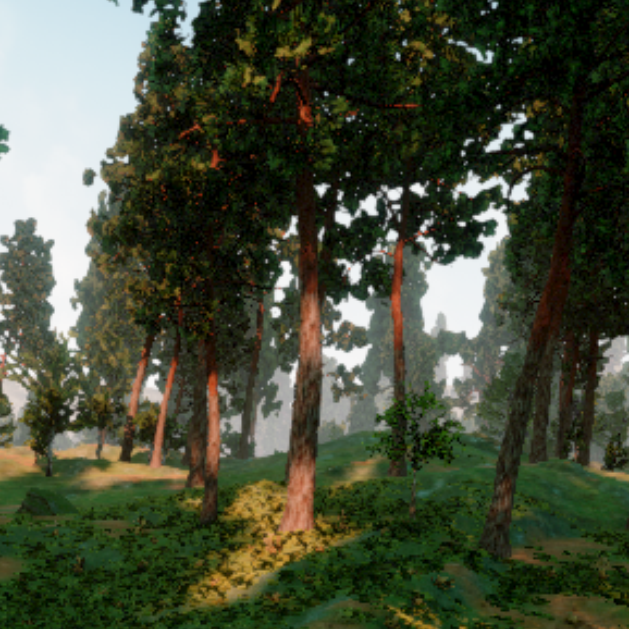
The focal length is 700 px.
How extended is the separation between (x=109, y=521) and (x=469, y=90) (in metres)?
22.7

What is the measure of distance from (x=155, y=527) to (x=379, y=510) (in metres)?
11.3

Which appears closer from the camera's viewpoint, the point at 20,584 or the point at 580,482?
the point at 20,584

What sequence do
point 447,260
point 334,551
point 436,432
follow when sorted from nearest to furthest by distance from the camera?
point 334,551 → point 436,432 → point 447,260

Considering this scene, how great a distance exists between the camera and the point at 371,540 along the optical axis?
76.6ft

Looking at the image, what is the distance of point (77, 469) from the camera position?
158 ft

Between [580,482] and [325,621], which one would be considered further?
[580,482]

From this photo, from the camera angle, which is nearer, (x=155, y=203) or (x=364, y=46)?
(x=155, y=203)

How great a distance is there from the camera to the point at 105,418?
51.8 metres

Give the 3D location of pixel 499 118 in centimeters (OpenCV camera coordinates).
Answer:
(630, -656, 2756)

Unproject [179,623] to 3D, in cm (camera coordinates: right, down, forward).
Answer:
(-385, 882, 1827)

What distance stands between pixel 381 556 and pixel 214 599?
5.67 meters

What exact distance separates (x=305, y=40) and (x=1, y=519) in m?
22.8

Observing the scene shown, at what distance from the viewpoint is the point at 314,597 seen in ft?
60.4

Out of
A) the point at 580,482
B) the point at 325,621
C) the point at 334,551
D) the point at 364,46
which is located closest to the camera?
the point at 325,621

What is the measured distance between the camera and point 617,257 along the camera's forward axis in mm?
27592

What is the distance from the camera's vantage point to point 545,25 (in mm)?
28124

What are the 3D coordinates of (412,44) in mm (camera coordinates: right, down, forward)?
(5206, -14982, 45089)

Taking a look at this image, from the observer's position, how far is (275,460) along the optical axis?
202ft

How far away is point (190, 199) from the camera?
3063cm

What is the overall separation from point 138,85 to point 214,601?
1978 inches

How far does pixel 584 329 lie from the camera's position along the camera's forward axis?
222 feet

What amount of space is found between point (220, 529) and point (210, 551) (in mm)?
3156
